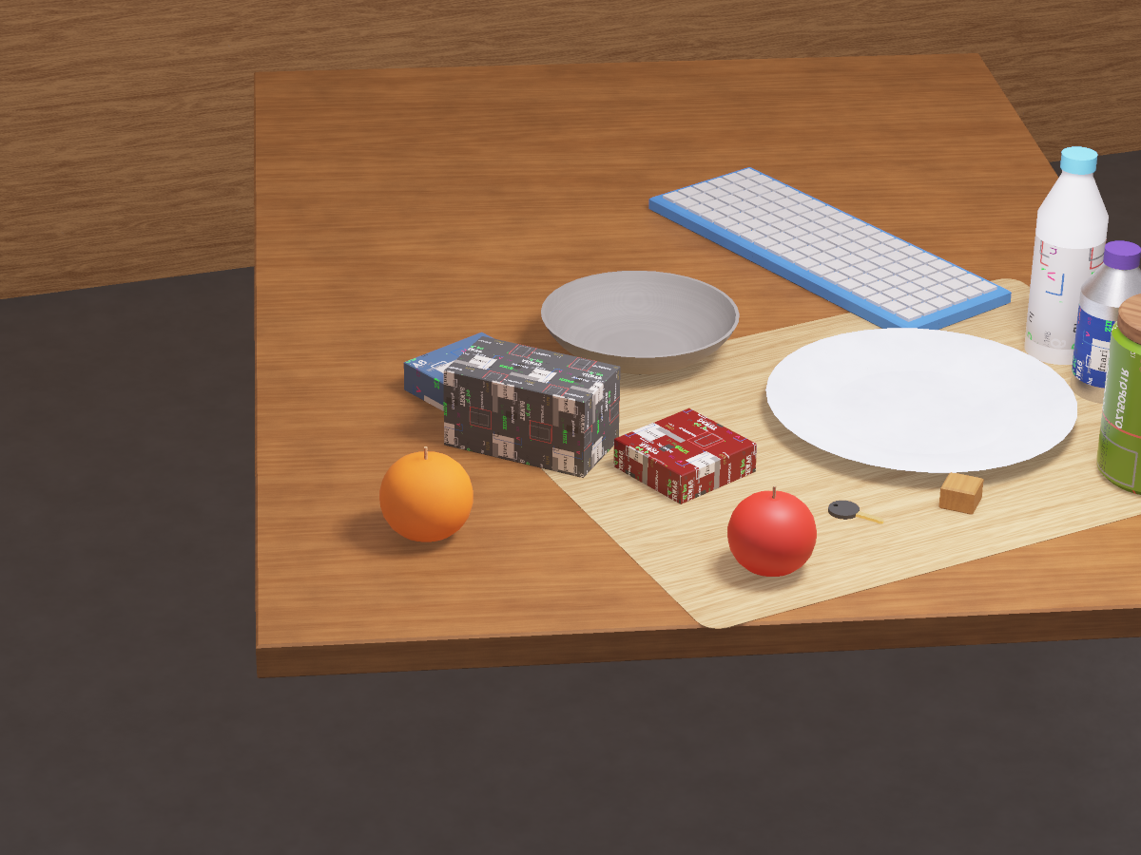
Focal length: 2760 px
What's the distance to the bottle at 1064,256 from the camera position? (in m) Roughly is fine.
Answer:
~2.4 m
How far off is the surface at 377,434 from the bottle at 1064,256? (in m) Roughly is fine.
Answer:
~0.6 m
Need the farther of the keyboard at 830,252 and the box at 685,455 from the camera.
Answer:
the keyboard
